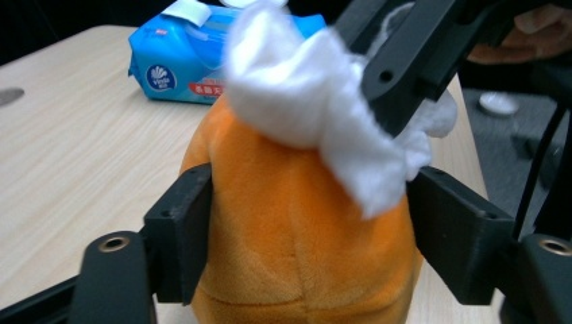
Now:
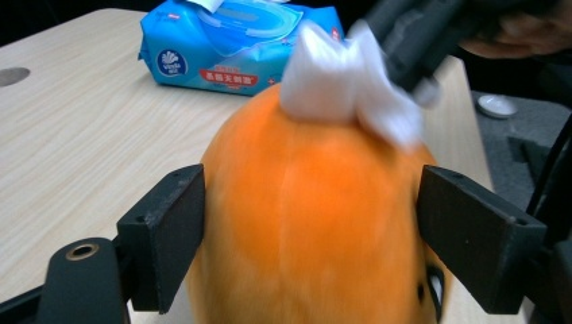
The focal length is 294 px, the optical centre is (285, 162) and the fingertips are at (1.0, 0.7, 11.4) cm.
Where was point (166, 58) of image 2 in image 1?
[155, 73]
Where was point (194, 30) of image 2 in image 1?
[182, 44]
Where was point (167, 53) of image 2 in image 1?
[156, 68]
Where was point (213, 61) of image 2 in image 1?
[201, 74]
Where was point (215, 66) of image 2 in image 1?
[203, 79]
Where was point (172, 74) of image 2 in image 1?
[161, 89]
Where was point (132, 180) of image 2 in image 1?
[121, 197]
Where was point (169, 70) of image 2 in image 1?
[159, 85]
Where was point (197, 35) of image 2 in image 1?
[184, 50]
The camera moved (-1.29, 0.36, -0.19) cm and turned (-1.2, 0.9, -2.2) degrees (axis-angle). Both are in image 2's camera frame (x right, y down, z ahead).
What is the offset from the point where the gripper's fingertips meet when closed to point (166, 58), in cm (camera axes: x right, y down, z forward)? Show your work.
Same point in image 1: (155, 73)
Lens distortion: small
Without the rotation = (155, 73) rotated by (1.2, -0.9, 2.2) degrees = (152, 60)
Parallax in x = 152 - 166 = -14 px
Pixels from centre = 152 - 285 = -133 px
Depth = (focal length · move right - pixels from centre · move ahead) / parallax = (294 · (-1.29) - (-133) · (-0.19)) / (-14) = (-379.26 - 25.27) / (-14) = -404.53 / (-14) = 28.9 cm
Right of the camera = (x - centre x) · depth / focal length = (166 - 285) · 28.9 / 294 = -11.7 cm
Down from the camera = (y - centre y) · depth / focal length = (58 - 162) · 28.9 / 294 = -10.2 cm
From the fingertips = (right, down, depth) - fingertips = (-11.7, -10.2, 28.9) - (1.0, 0.7, 11.4) = (-12.7, -10.9, 17.5) cm
Is that point where the fingertips would close? no
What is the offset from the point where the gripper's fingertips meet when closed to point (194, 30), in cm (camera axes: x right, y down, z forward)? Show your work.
Same point in image 1: (182, 44)
Lens distortion: small, but the shift is too small to rely on once the turn is undone
Depth ≈ 28.3 cm
Right of the camera = (x - centre x) · depth / focal length = (194 - 285) · 28.3 / 294 = -8.8 cm
Down from the camera = (y - centre y) · depth / focal length = (30 - 162) · 28.3 / 294 = -12.7 cm
From the fingertips = (right, down, depth) - fingertips = (-8.8, -12.7, 28.3) - (1.0, 0.7, 11.4) = (-9.8, -13.4, 16.9) cm
Is that point where the fingertips would close? no
